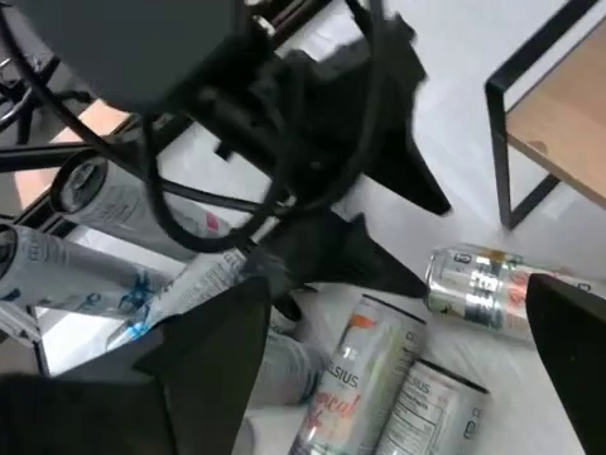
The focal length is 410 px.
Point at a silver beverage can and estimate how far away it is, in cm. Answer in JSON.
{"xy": [29, 269], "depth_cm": 30.0}
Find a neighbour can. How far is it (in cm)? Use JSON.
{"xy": [293, 362], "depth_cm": 28.5}
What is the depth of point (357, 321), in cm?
29.5
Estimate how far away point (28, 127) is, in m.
2.050
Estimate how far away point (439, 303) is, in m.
0.290
